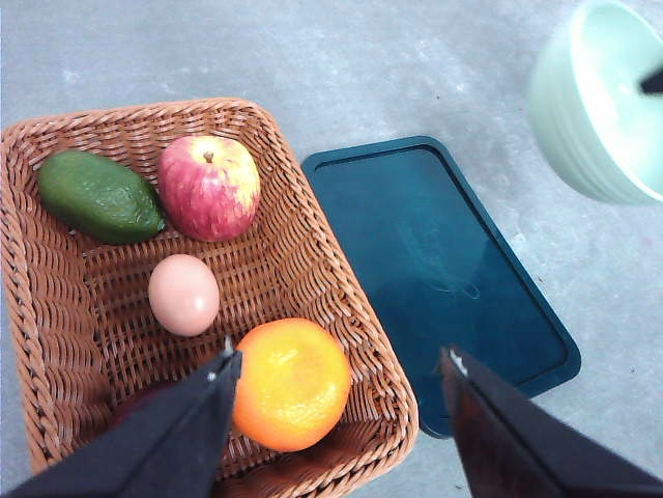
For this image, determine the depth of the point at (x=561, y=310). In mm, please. 434 mm
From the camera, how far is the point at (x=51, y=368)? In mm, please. 257 mm
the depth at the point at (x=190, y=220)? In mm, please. 329 mm
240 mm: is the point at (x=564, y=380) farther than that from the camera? yes
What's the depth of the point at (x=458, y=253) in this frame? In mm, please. 434 mm
